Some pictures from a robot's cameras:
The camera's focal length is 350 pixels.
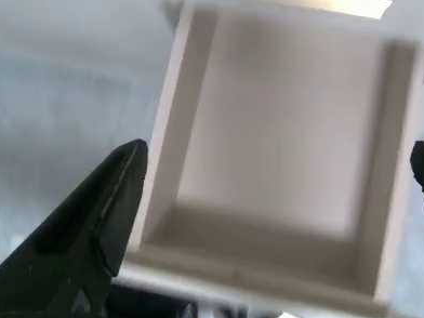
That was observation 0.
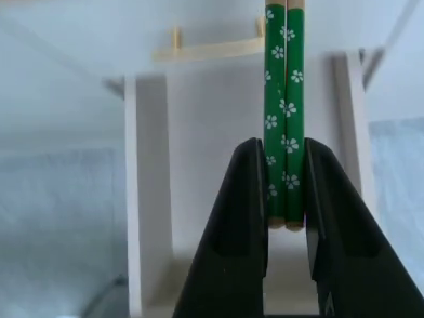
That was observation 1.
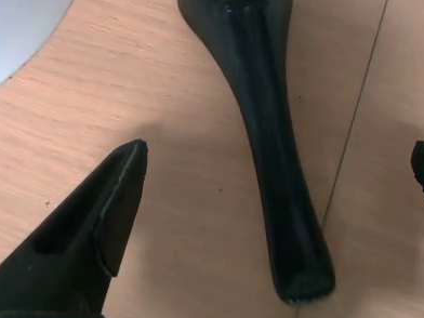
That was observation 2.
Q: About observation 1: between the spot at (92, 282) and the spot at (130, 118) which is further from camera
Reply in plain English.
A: It's the spot at (92, 282).
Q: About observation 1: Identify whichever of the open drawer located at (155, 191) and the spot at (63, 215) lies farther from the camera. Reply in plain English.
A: I think the spot at (63, 215).
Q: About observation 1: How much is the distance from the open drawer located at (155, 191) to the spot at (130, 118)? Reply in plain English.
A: It's about 126 mm.
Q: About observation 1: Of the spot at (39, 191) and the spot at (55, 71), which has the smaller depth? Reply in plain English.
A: The spot at (55, 71) is nearer the lens.
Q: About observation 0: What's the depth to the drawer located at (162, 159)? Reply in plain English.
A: 520 mm.
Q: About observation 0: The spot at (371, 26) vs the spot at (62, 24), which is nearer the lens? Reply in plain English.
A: It looks like the spot at (371, 26) is nearer.
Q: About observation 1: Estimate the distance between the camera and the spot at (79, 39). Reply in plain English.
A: 405 mm, roughly.
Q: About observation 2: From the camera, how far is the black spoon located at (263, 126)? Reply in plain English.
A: Looks like 135 mm.
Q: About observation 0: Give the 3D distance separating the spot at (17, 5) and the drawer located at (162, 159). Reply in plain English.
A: About 338 mm, straight-line.
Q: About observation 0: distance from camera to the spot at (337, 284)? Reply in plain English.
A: It's about 509 mm away.
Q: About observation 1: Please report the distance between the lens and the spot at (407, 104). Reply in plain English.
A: I'd say 779 mm.
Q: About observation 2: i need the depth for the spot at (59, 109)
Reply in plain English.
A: Its depth is about 162 mm.
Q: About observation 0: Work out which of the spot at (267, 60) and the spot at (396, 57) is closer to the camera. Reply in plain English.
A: Looks like the spot at (396, 57).
